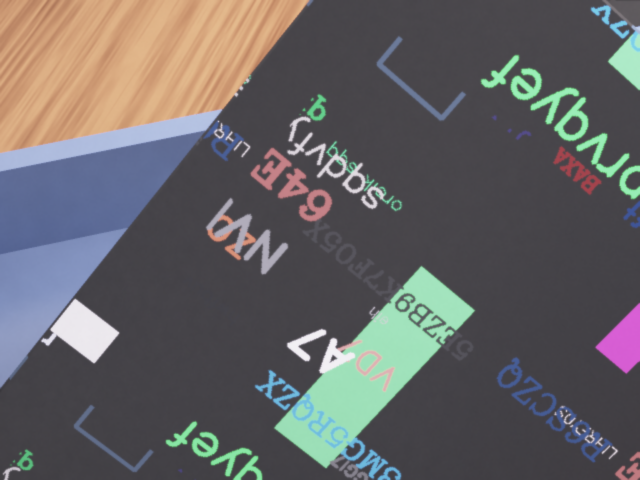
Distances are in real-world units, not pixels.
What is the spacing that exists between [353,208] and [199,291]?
47mm

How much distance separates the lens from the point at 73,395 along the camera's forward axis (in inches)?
9.12

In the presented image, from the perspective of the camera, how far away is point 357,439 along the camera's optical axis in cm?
23.1

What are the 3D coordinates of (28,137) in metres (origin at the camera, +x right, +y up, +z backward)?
(-0.183, 0.064, -0.517)

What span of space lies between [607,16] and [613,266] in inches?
2.51

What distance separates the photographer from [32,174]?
1.373ft

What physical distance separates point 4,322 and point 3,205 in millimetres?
65

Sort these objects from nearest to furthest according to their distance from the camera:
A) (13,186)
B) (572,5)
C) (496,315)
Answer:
(572,5), (496,315), (13,186)

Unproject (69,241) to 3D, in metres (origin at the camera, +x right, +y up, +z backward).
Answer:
(-0.144, -0.001, -0.473)

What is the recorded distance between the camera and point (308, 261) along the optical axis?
219 millimetres

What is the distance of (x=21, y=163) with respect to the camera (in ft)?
1.35

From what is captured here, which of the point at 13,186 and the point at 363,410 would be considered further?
the point at 13,186

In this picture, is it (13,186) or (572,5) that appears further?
(13,186)

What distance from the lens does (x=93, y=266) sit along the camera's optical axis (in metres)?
0.46

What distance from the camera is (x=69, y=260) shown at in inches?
18.38

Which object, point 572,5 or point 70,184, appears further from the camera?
point 70,184

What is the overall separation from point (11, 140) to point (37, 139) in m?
0.02

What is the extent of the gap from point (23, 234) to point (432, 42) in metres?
0.32

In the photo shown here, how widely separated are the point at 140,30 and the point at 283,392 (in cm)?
39.7

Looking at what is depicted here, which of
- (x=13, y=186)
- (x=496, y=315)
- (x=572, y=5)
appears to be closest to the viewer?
(x=572, y=5)

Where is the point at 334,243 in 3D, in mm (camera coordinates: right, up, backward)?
(4, -1, -218)

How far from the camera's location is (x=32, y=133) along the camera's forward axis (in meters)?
0.52

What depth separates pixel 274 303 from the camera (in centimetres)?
22.3
